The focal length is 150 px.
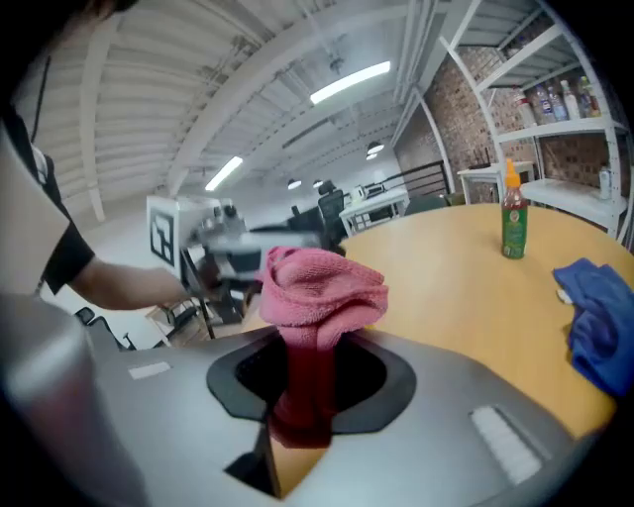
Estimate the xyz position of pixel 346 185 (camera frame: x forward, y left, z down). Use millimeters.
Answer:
(5227, -1141, -2401)

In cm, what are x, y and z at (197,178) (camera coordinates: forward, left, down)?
(317.2, 315.5, -192.4)

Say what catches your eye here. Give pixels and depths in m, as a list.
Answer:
- pink cloth (322,288): 0.083 m

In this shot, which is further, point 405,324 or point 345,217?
point 345,217

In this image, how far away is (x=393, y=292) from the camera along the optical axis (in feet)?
0.881

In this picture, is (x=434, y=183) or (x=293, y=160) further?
(x=293, y=160)

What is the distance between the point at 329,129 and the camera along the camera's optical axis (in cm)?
313.9

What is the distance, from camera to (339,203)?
2.213 metres

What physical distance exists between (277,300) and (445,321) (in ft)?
0.767

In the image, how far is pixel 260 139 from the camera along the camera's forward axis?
298.4cm

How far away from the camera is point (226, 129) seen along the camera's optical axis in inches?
81.84

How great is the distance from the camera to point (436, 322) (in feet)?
0.554

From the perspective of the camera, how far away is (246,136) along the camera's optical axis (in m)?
2.616

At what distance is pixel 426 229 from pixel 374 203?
1.261 m

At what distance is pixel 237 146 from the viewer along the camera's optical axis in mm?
2808

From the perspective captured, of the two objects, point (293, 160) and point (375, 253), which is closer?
point (375, 253)

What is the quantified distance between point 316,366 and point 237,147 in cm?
412.5

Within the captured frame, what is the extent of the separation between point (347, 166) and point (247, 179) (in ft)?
11.888
